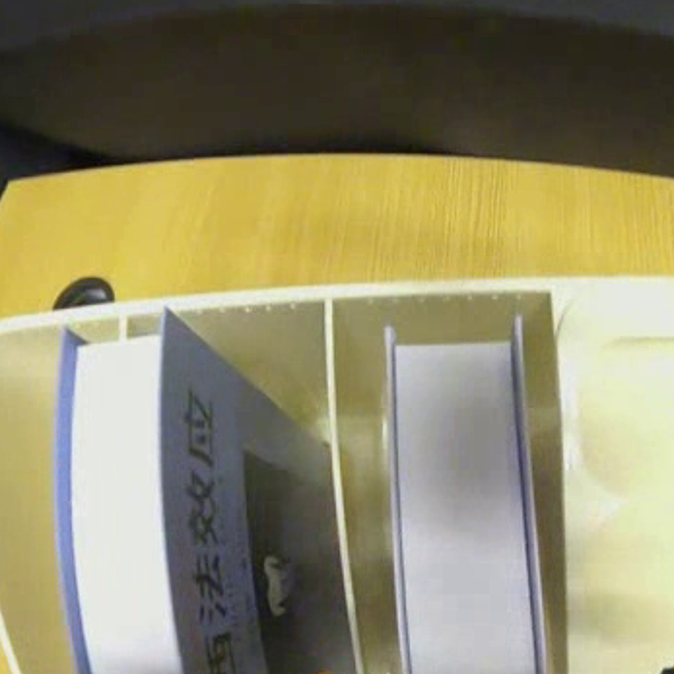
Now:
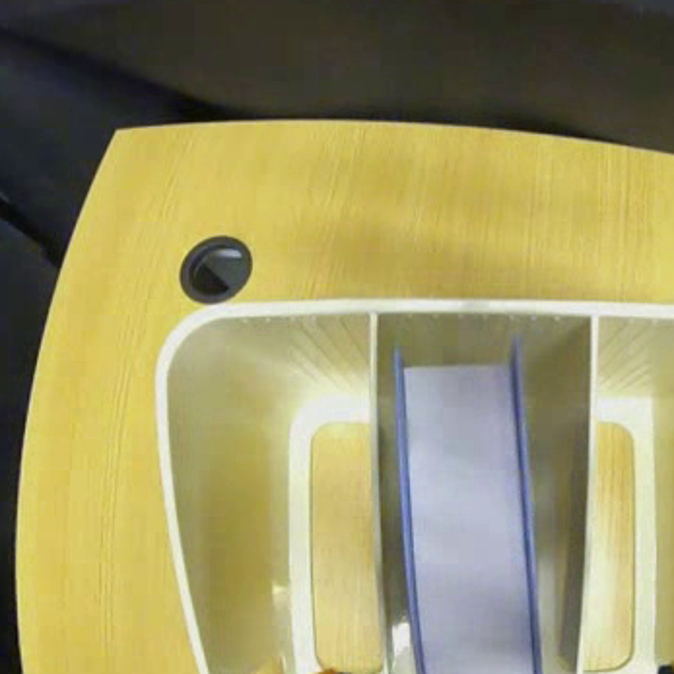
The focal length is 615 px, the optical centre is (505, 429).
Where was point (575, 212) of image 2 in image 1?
[422, 227]
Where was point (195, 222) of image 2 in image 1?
[69, 264]
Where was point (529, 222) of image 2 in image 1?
[375, 241]
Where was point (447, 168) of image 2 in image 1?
[298, 195]
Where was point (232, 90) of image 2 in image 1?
[105, 137]
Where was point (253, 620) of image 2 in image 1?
hidden
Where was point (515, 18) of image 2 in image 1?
[330, 36]
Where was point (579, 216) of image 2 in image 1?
[426, 231]
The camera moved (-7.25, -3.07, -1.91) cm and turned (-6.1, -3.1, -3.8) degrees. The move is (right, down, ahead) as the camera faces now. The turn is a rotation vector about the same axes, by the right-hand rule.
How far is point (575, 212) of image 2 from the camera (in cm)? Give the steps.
Match in image 1: (422, 227)
Lens distortion: too large to triangulate
Depth ≈ 40.1 cm
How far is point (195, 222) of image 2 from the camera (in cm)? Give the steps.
Match in image 1: (69, 264)
Lens distortion: too large to triangulate
Depth ≈ 37.9 cm
